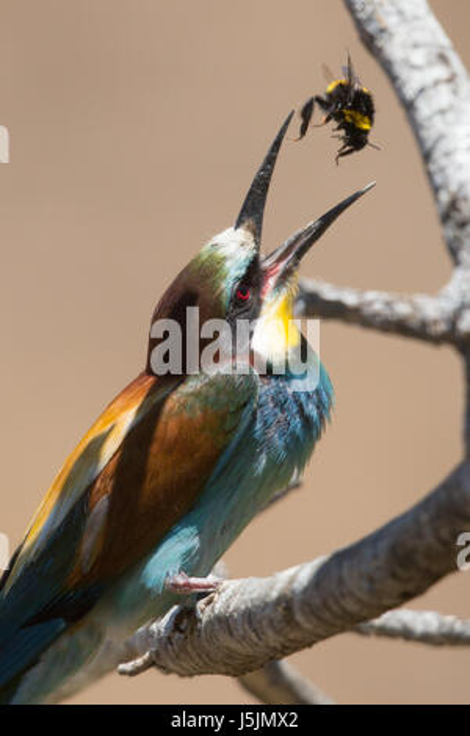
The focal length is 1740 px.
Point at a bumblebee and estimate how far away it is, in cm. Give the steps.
Pixel: (343, 111)
Endpoints: (348, 54), (351, 152)
Span in pixels = sqrt((351 - 348)^2 + (152 - 54)^2) = 98 px
Actual span ≈ 2.7 cm
Depth = focal length * actual span / span in pixels = 1740 * 2.7 / 98 = 47.9 cm
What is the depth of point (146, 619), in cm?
48.2
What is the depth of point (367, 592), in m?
0.334
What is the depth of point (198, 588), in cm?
45.9
